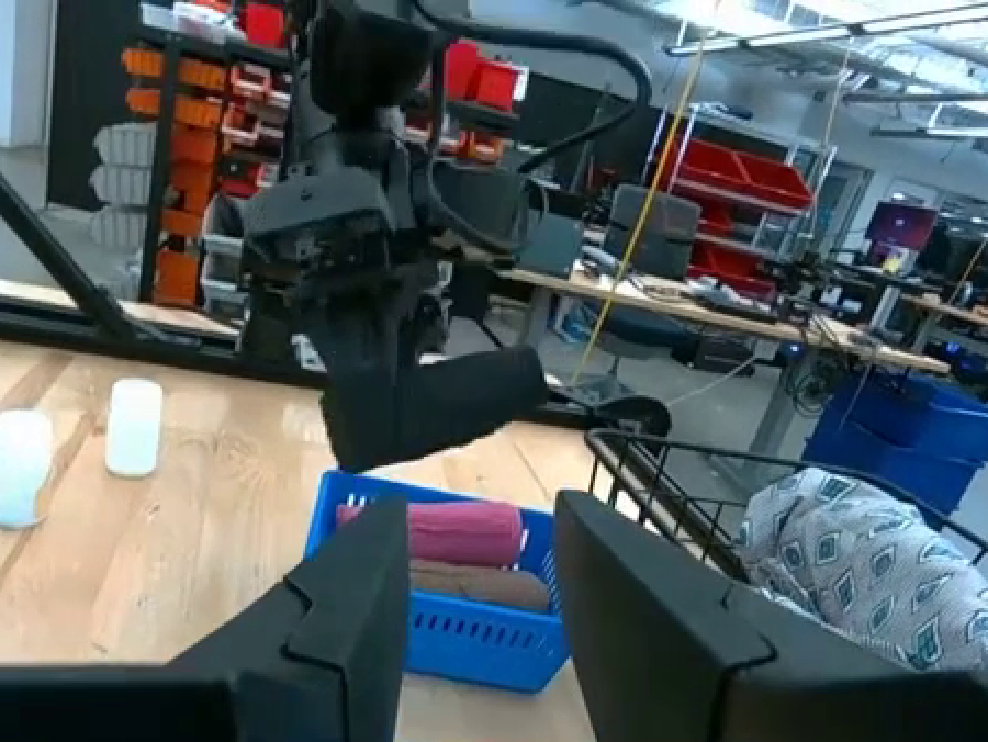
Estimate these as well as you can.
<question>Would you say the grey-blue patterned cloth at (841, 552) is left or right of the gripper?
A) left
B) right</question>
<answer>B</answer>
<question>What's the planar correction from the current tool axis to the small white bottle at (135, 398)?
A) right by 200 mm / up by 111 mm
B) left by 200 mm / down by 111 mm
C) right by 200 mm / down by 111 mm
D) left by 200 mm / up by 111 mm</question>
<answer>B</answer>
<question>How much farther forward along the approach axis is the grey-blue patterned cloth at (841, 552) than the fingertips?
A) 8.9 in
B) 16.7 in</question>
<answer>A</answer>
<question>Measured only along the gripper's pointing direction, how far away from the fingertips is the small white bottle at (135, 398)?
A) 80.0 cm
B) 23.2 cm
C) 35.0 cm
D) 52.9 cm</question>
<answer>C</answer>
